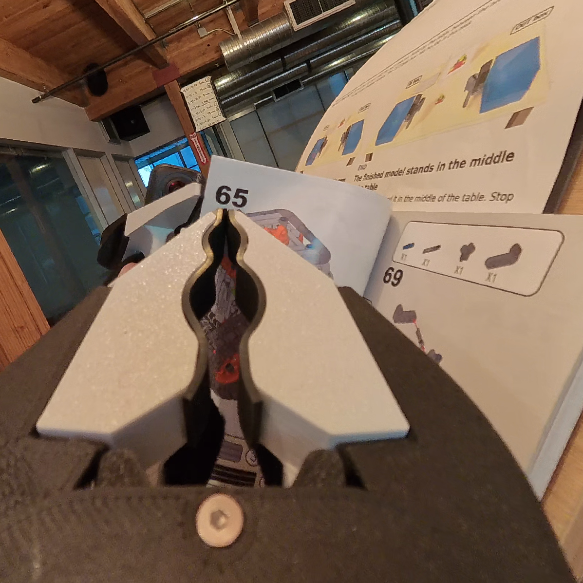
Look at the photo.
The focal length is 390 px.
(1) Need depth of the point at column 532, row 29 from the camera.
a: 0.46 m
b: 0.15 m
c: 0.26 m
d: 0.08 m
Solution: b
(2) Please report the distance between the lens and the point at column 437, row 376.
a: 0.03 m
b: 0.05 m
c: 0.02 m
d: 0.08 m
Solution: d
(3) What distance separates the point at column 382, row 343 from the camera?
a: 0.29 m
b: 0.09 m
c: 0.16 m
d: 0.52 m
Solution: b
